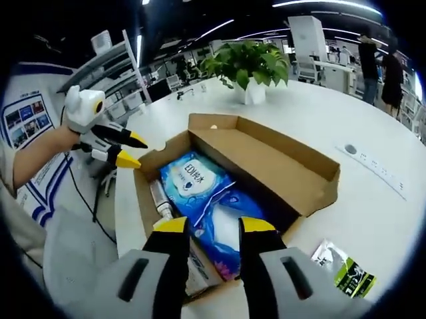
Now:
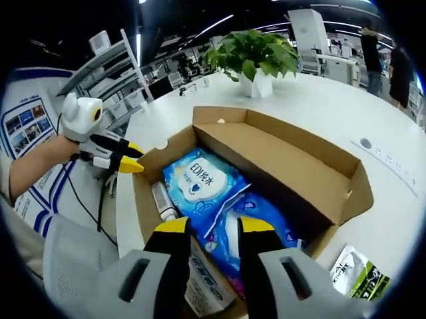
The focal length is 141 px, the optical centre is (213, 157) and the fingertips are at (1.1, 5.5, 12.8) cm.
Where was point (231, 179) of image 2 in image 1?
[219, 177]
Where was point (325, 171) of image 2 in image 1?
[306, 173]
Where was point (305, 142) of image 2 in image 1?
[290, 148]
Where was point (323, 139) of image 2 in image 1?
[307, 146]
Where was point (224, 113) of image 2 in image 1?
[217, 120]
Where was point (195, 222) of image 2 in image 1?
[188, 214]
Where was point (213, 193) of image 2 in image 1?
[204, 189]
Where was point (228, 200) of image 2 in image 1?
[215, 194]
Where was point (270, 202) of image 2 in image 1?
[251, 197]
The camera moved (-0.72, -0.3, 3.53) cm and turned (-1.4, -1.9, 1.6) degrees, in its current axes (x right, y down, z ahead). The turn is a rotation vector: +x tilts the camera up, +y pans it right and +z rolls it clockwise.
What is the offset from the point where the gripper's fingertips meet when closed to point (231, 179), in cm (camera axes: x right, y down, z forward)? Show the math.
In image 1: (219, 177)
Lens distortion: small
Corrected for the turn = (219, 177) rotated by (1.4, 1.9, -1.6) degrees = (224, 173)
Disparity in x = 224 - 231 = -7 px, too small to triangulate
Depth by eye: about 20.1 cm
Right of the camera = (x - centre x) * depth / focal length = (231 - 213) * 20.1 / 141 = 2.6 cm
Down from the camera = (y - centre y) * depth / focal length = (179 - 157) * 20.1 / 141 = 3.1 cm
Offset = (right, down, depth) - fingertips = (2.6, 3.1, 20.1) - (1.1, 5.5, 12.8) = (1.5, -2.4, 7.3) cm
If I closed now, would that point be between the fingertips? no
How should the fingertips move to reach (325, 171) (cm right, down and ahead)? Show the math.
In image 1: (306, 173)
Lens distortion: too large to triangulate
Depth by eye: about 16.8 cm
Right of the camera: about 17.6 cm
Down from the camera: about 2.2 cm
Offset = (right, down, depth) - fingertips = (17.6, 2.2, 16.8) - (1.1, 5.5, 12.8) = (16.5, -3.3, 4.0) cm
If I closed now, would that point be between the fingertips? no
